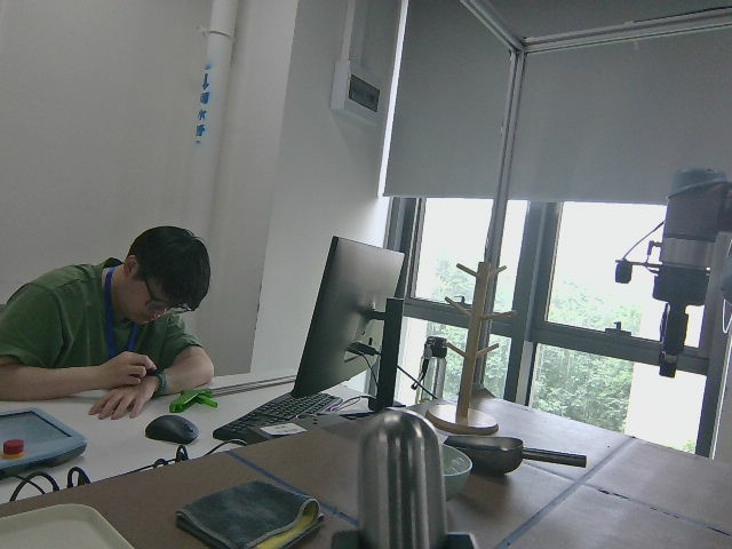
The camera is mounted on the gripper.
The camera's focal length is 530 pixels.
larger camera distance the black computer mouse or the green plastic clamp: green plastic clamp
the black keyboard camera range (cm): 133.4
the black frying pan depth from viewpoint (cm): 83.8
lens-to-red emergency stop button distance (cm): 84.9
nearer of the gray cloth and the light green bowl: gray cloth
